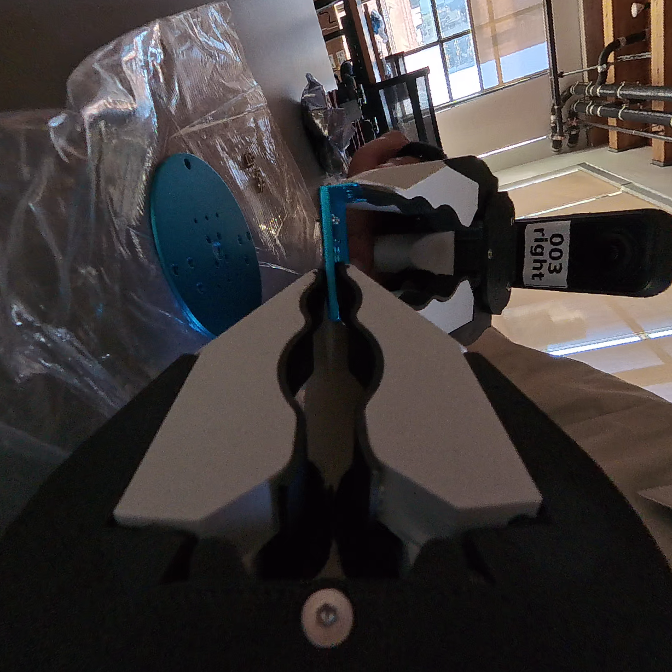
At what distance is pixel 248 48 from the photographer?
0.935 feet

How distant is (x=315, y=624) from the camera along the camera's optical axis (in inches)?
2.06

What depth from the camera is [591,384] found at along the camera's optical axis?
368mm

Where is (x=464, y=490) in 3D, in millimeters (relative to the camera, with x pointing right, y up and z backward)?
(20, -23, -69)

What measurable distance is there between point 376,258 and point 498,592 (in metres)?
0.219

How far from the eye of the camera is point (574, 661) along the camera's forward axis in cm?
4.8

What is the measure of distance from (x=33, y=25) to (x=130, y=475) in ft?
0.402

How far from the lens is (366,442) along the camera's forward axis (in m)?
0.076

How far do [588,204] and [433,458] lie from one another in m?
4.983

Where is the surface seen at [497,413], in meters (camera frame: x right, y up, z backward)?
(0.030, -0.014, -0.082)

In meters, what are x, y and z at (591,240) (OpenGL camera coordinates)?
(0.141, 0.053, -0.239)

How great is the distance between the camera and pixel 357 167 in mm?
249

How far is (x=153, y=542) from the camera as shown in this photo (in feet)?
0.206

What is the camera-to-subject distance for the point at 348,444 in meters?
0.315

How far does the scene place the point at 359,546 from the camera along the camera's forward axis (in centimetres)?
25.1
